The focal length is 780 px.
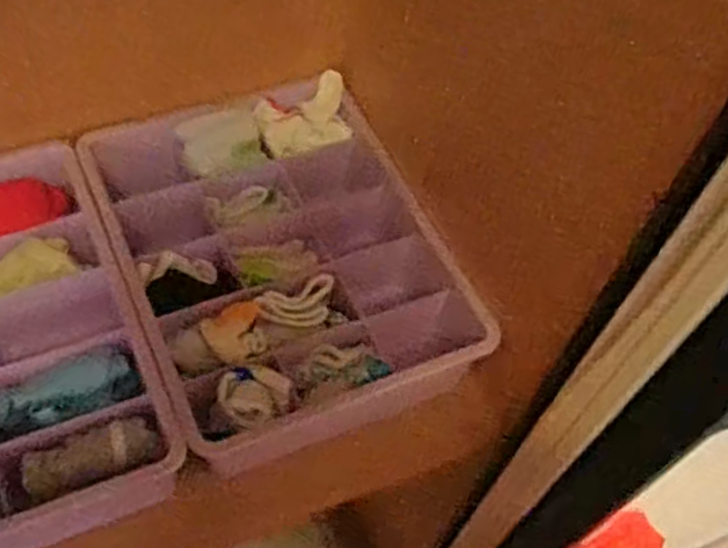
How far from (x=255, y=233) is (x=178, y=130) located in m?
0.111

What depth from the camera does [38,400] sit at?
20.79 inches

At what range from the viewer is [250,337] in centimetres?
56.8

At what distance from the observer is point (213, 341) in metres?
0.557

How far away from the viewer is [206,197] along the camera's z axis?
648 mm

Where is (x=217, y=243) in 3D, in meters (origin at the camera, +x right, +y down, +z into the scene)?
(-0.119, -0.024, 0.632)

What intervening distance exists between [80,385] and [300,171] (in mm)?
257

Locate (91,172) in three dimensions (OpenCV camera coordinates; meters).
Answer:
(-0.215, -0.079, 0.614)

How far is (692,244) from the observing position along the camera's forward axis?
0.350m

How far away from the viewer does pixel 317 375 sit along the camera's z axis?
0.579m

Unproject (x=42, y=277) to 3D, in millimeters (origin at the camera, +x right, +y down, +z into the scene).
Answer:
(-241, 3, 577)

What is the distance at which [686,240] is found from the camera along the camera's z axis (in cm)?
35.2

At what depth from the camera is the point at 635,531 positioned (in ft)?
1.672

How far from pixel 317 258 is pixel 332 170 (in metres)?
0.092

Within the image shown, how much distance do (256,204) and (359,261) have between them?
10.5 centimetres

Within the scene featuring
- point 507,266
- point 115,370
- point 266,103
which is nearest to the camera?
point 115,370

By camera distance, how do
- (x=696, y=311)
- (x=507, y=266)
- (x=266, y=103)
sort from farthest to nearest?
(x=266, y=103) → (x=507, y=266) → (x=696, y=311)

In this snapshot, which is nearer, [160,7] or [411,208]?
[411,208]

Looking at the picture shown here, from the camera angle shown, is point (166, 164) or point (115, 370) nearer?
point (115, 370)

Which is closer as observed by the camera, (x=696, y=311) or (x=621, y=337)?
(x=696, y=311)

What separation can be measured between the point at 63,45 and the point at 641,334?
606 millimetres

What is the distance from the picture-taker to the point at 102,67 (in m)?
0.787

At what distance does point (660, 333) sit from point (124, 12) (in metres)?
0.609
